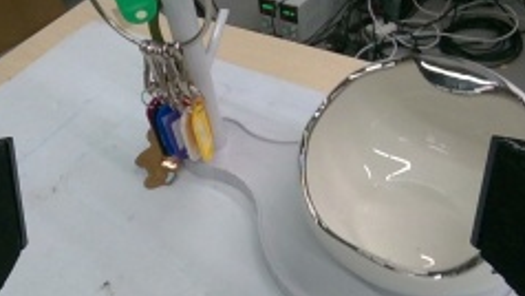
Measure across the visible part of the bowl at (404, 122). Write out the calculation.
True size: about 12.6 cm
Edges: (374, 283), (459, 60)
Size in the image = sqrt((459 - 374)^2 + (283 - 60)^2) = 239 px
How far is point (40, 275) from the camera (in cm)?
35.7
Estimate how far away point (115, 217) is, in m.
0.381
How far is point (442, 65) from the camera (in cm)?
25.7
